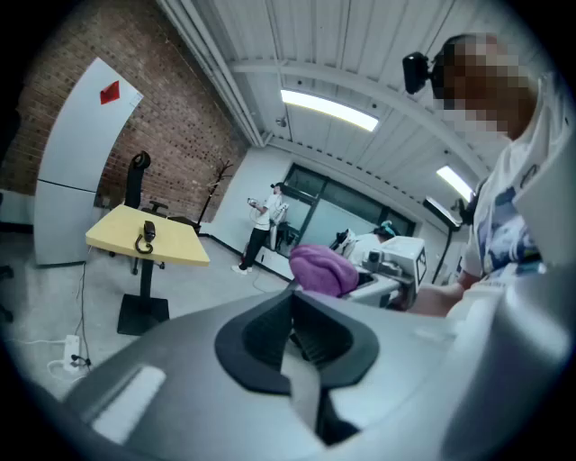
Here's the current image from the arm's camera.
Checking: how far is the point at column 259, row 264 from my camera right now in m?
about 2.93 meters
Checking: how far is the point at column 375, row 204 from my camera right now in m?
about 2.98 meters
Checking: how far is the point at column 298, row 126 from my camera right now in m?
about 2.20 meters
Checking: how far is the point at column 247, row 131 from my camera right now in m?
about 2.31 meters
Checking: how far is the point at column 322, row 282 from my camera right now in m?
about 0.15 meters
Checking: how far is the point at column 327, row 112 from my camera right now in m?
about 1.31 meters
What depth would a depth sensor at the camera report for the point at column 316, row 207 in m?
about 3.08 meters
